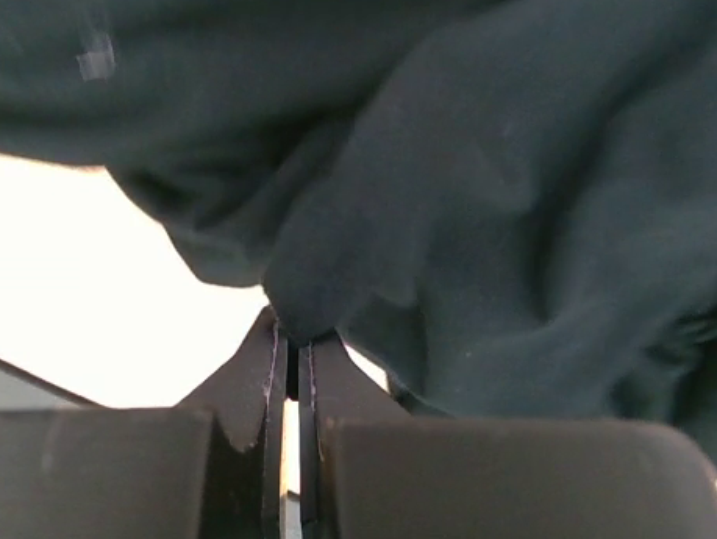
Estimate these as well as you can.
Query: Give the 3D distance separating the black t-shirt at (508, 158) and the spot at pixel (691, 27). Use a full sentence.
Result: The actual distance between the black t-shirt at (508, 158) and the spot at pixel (691, 27) is close to 0.074 m.
Query: Quick one: depth of the black t-shirt at (508, 158)? Tell me briefly.
Result: The depth of the black t-shirt at (508, 158) is 0.211 m.
Query: depth of the spot at pixel (360, 160)
Use a full sentence.
Result: Seen from the camera, the spot at pixel (360, 160) lies at a depth of 0.200 m.
Query: please estimate depth for the spot at pixel (536, 403)
Use a full sentence.
Result: The estimated depth of the spot at pixel (536, 403) from the camera is 0.257 m.
